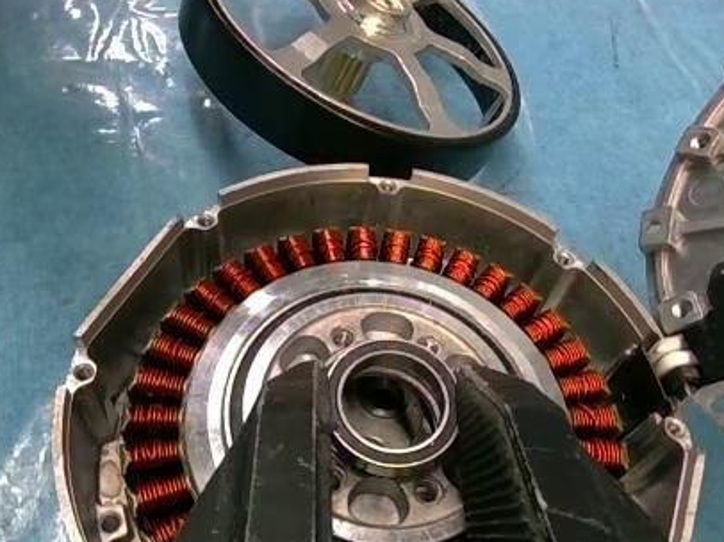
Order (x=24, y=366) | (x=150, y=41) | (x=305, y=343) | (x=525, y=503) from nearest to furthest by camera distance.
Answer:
1. (x=525, y=503)
2. (x=305, y=343)
3. (x=24, y=366)
4. (x=150, y=41)

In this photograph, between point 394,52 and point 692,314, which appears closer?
point 692,314

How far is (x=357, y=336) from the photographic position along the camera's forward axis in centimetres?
11.4

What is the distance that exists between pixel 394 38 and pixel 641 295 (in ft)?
0.269

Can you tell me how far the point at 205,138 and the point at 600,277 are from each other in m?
0.102

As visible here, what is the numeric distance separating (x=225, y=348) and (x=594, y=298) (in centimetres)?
6.6

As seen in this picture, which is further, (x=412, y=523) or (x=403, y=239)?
(x=403, y=239)

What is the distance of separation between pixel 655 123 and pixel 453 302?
0.372 feet

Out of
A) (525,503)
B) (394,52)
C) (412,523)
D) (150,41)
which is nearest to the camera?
(525,503)

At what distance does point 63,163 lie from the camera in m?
0.168

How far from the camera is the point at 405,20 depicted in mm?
174

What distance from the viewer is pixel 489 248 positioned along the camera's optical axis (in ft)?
0.448

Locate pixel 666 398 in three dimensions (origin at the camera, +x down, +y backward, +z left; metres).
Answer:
(0.021, -0.115, -0.049)

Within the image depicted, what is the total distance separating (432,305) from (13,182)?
0.346 feet

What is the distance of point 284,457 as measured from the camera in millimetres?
73

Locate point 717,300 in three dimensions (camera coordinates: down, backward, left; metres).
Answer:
(0.005, -0.116, -0.057)

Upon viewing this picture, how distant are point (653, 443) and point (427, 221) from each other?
5.5cm

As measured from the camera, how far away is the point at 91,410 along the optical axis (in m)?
0.104

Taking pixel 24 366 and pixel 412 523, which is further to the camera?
pixel 24 366

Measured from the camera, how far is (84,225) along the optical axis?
0.158 metres

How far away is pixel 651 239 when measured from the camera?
128mm

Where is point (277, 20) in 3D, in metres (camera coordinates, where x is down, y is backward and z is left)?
(-0.073, -0.211, 0.025)

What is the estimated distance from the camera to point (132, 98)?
184 mm
